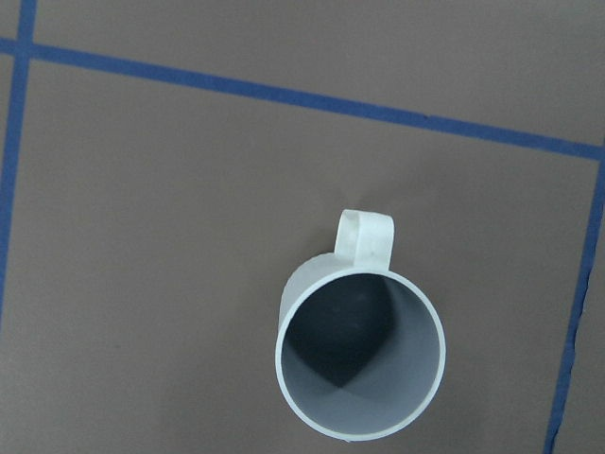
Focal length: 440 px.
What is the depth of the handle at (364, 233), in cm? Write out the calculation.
True size ~ 3.2 cm
Opposite edges: (360, 266), (368, 212)
Apparent size = sqrt((368 - 360)**2 + (266 - 212)**2) = 55 px
Distance from the camera = focal length * true size / apparent size = 440 * 3.2 / 55 = 25.6 cm
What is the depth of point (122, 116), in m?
0.305
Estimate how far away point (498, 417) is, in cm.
33.0
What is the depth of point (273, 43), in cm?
31.1
